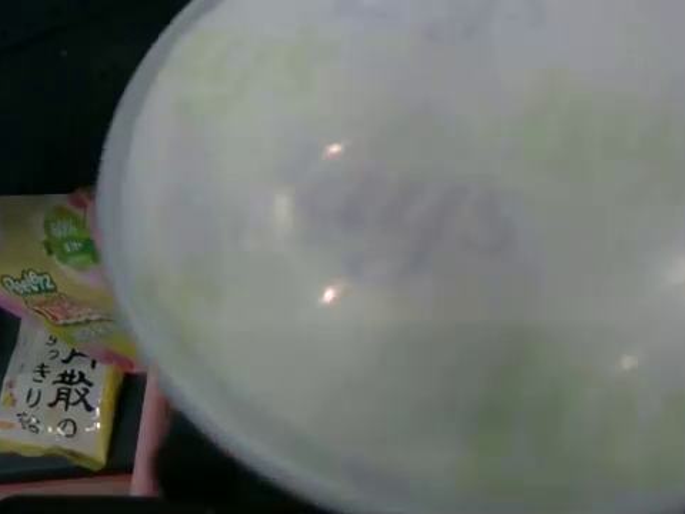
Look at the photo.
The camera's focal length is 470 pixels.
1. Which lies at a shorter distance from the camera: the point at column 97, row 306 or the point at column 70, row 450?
the point at column 97, row 306
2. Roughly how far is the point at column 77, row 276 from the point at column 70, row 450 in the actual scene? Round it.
24 cm
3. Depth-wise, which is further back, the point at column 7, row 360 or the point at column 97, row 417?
the point at column 7, row 360
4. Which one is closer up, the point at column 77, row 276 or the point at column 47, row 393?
the point at column 77, row 276
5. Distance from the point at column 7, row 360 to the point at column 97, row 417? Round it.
16 cm
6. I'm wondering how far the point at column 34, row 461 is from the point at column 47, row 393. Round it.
6 cm
